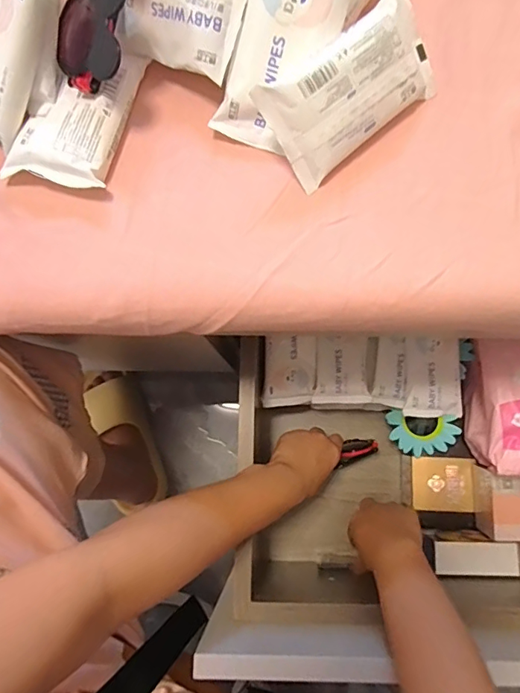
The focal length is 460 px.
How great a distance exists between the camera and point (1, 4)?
277mm

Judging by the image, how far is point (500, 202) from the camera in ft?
0.947

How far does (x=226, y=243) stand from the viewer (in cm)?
30.3

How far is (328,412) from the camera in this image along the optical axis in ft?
2.025

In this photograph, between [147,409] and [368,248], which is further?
[147,409]

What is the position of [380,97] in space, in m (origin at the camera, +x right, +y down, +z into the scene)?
(0.075, -0.155, 0.283)

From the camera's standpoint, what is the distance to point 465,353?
0.532 m

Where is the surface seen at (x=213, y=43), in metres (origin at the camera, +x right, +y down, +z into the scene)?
(-0.028, -0.188, 0.286)

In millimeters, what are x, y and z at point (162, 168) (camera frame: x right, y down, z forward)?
(-65, -120, 313)

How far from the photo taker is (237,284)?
0.979 ft

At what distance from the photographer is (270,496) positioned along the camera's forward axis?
0.428 m

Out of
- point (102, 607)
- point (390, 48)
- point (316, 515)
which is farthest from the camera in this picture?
point (316, 515)

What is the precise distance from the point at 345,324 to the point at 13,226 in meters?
0.228

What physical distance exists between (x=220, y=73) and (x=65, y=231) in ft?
0.468

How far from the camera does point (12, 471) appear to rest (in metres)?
0.338

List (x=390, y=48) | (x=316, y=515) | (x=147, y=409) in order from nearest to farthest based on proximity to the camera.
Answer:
(x=390, y=48)
(x=316, y=515)
(x=147, y=409)

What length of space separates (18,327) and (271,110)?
21.8cm

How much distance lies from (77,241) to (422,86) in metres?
0.246

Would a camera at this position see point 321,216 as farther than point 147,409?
No

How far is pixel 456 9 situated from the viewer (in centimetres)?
31.8

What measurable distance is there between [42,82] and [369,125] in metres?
0.210

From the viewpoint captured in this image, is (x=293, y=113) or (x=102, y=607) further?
(x=102, y=607)

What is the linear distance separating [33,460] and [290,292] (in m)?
0.235
